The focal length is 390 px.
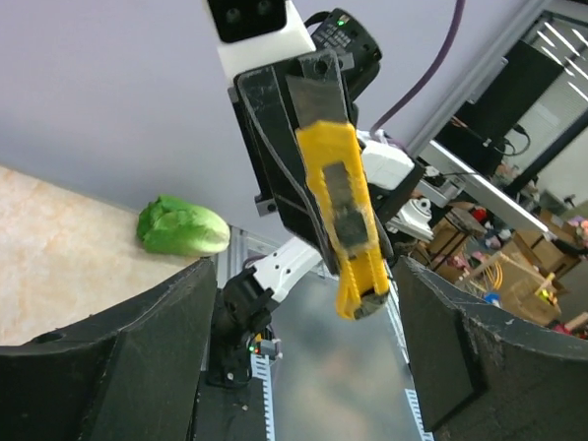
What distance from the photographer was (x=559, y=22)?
4696mm

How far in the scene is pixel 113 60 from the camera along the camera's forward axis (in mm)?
677

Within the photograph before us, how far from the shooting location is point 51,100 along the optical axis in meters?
0.707

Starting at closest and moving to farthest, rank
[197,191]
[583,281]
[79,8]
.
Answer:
[79,8] < [197,191] < [583,281]

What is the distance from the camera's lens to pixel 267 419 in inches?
23.92

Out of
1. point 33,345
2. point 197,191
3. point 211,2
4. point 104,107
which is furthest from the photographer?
point 197,191

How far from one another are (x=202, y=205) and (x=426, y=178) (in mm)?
571

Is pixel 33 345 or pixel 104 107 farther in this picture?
pixel 104 107

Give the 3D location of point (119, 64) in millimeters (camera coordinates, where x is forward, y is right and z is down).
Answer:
(682, -309, -277)

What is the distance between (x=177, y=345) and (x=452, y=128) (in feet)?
3.168

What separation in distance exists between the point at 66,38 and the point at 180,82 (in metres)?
0.193

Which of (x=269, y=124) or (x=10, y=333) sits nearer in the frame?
(x=269, y=124)

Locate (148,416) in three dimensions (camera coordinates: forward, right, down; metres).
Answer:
(0.087, -0.033, 0.044)

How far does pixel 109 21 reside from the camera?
63.9cm

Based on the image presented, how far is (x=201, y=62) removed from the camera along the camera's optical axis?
0.695m

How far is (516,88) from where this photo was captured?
85.8 cm

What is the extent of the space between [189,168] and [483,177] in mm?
692

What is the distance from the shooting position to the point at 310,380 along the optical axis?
714 mm

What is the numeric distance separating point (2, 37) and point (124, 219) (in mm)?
358

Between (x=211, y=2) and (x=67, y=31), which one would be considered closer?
(x=211, y=2)

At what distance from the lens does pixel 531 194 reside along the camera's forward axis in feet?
15.388

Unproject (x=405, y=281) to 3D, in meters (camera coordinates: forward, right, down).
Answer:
(0.132, 0.038, 0.021)

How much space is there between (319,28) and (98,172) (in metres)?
0.663
